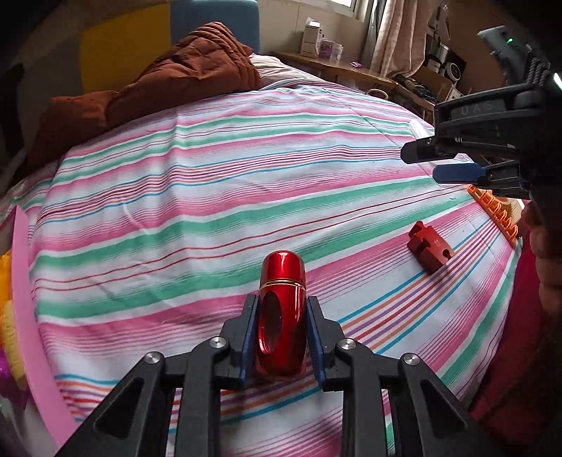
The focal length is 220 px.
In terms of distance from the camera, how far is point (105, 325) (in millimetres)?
95

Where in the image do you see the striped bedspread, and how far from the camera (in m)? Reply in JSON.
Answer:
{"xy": [211, 196], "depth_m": 0.168}

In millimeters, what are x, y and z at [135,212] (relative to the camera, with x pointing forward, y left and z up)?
(147, 118, 27)

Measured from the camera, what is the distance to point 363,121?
0.312 metres

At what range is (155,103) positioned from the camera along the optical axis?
250mm

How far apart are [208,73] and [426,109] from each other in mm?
1619

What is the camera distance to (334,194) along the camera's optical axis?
0.187m

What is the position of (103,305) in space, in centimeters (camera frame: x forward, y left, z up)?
(10.2, 11.4, -3.9)

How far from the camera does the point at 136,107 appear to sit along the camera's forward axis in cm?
23.3

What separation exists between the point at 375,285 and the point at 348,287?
0.021 metres

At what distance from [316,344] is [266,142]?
0.219m

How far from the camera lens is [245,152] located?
0.690ft

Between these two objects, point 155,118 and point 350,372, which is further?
point 155,118

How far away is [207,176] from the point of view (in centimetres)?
18.3

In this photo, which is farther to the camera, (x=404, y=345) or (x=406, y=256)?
(x=406, y=256)

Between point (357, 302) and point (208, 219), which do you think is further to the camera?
point (208, 219)

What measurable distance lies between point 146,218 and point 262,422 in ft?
0.521

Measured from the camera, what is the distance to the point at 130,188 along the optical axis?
6.48 inches
